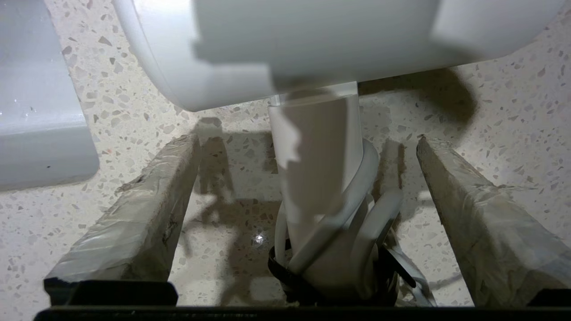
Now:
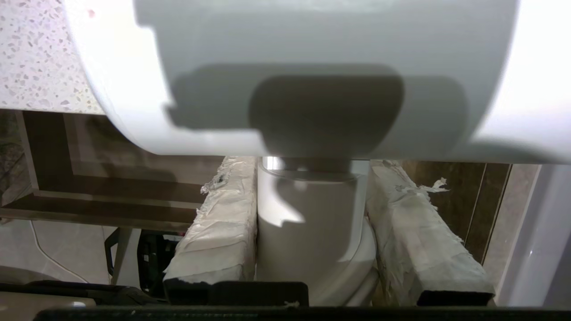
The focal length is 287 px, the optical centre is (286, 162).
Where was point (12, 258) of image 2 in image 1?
out of view
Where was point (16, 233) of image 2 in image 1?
out of view
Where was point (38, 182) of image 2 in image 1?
out of view
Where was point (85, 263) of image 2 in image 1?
out of view
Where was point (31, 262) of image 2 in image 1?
out of view
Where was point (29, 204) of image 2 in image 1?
out of view
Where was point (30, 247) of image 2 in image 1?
out of view
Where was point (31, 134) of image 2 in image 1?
out of view
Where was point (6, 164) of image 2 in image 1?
out of view
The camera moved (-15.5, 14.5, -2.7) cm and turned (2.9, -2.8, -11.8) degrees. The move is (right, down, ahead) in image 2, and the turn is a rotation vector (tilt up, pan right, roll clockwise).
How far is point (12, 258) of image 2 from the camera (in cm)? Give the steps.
Match in image 1: out of view, so can't triangulate
Estimated depth ≈ 125.7 cm
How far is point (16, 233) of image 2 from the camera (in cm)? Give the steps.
Match in image 1: out of view, so can't triangulate
Estimated depth ≈ 122.1 cm
